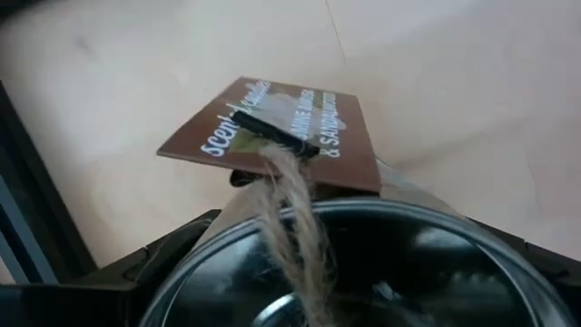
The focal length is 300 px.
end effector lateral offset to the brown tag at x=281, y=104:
0.5 in to the left.
